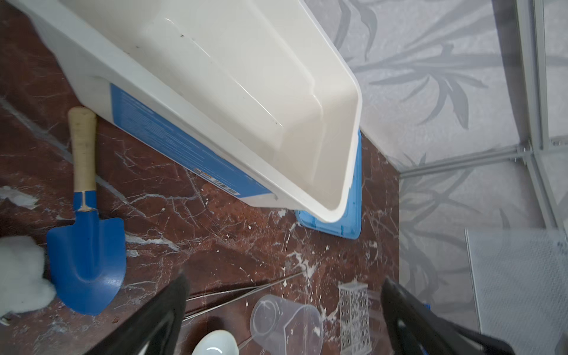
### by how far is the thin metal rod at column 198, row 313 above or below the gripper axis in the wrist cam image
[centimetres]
Down 19.8cm

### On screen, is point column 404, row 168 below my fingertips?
No

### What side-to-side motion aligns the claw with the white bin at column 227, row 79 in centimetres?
Left 9.8cm

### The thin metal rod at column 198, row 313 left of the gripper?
Yes

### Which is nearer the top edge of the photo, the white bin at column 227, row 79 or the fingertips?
The white bin at column 227, row 79

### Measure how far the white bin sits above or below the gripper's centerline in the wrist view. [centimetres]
Up 7.3cm

